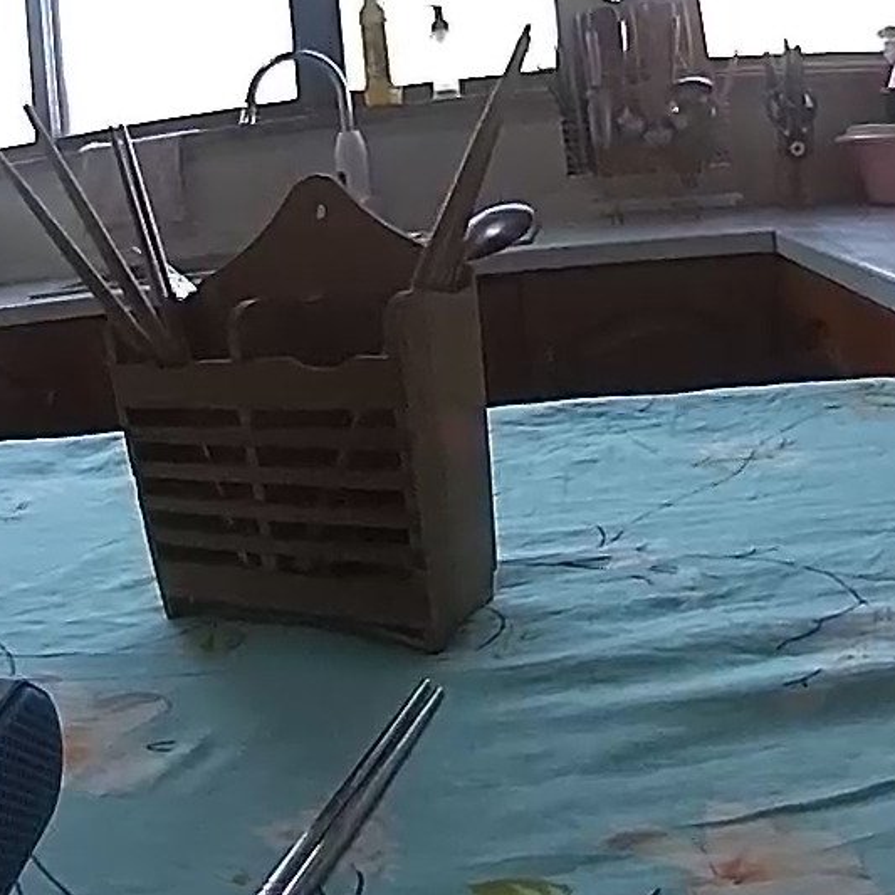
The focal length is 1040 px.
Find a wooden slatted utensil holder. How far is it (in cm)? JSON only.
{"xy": [309, 464], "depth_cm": 39.9}
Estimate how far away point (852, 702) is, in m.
0.31
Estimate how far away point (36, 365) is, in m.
1.51
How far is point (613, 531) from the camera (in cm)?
49.4
